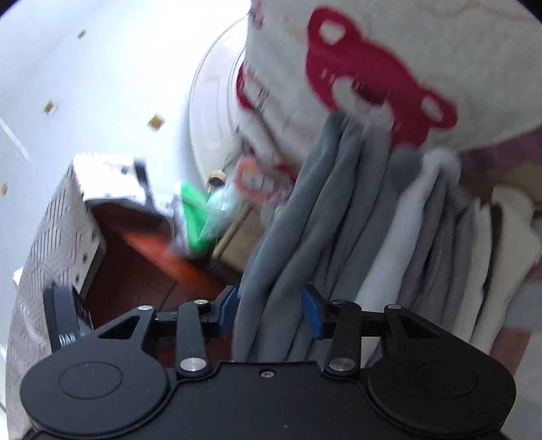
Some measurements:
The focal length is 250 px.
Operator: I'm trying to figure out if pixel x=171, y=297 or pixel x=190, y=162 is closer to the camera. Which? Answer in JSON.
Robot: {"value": "pixel x=171, y=297"}
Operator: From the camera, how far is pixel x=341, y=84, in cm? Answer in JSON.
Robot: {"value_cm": 31.0}
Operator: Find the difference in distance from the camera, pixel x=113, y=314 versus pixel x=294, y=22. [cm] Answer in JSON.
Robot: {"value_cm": 23.7}
